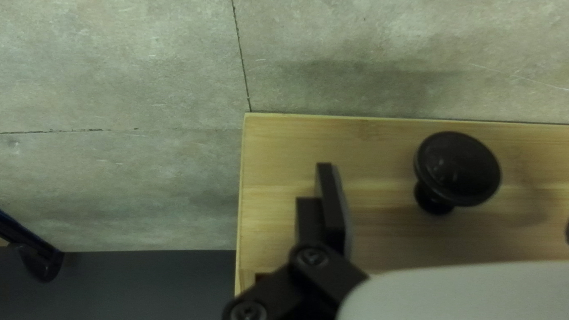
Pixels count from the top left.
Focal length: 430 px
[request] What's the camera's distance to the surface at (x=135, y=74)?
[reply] Roughly 28.8 cm.
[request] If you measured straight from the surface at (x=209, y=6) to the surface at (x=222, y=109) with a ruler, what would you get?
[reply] Roughly 9.5 cm.
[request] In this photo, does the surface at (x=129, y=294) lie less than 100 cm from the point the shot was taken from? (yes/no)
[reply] Yes.
